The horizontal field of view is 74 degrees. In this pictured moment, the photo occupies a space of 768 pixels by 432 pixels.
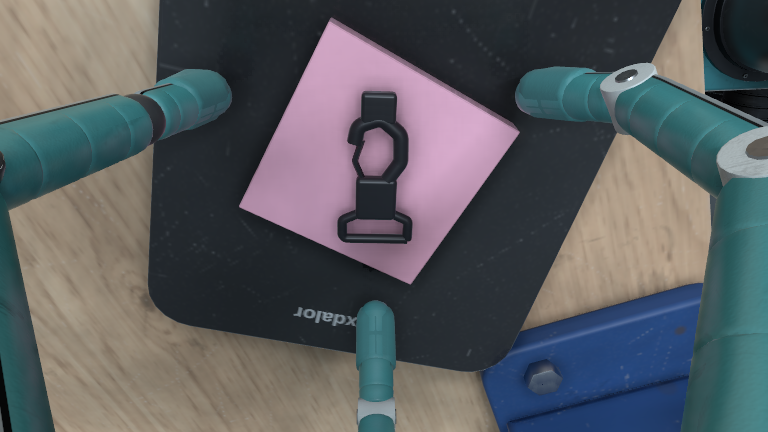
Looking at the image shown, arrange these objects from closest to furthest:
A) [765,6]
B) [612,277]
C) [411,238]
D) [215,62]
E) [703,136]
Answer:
[703,136]
[215,62]
[411,238]
[612,277]
[765,6]

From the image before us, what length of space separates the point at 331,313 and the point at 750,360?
0.188 metres

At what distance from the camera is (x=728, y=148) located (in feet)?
0.278

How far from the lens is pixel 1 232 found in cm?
7.1

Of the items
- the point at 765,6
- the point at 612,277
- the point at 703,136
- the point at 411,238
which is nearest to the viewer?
the point at 703,136

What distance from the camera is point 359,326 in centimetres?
19.7

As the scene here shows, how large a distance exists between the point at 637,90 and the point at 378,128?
0.283 feet

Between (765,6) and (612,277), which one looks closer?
(612,277)

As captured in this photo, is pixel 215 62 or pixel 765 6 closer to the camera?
pixel 215 62

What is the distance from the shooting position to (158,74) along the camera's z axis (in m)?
0.178

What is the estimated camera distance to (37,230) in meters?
0.226

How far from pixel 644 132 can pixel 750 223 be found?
4.5 cm

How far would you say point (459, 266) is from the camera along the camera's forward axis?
0.220m

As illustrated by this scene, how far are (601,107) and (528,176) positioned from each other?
7.1 cm

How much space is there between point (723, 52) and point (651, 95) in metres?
0.694

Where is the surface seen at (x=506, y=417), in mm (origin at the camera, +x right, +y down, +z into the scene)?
(65, 108, 272)

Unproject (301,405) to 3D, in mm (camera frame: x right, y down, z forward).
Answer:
(-46, 106, 284)

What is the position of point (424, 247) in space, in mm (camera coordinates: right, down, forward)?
(16, 13, 203)

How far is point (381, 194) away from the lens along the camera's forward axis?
18.5 cm

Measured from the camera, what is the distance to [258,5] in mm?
168

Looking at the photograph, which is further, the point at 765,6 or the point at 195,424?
the point at 765,6

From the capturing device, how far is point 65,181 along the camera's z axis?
97 millimetres

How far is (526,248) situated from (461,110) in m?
0.073
